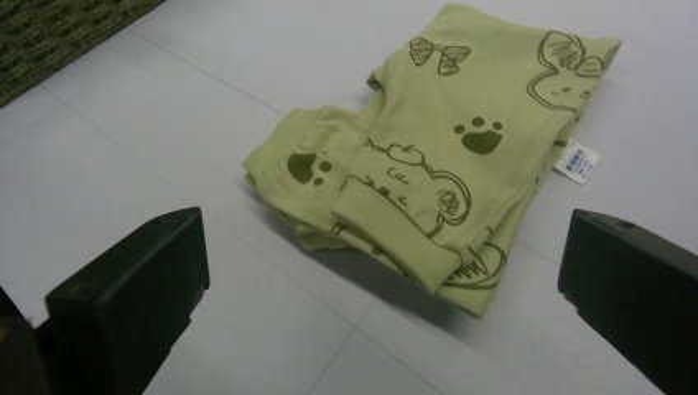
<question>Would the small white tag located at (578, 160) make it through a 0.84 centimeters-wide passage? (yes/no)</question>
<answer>no</answer>
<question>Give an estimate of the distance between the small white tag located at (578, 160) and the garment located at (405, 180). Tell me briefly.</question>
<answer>roughly 12.3 centimeters</answer>
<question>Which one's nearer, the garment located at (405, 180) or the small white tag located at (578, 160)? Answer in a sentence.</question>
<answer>The closer one is the garment.</answer>
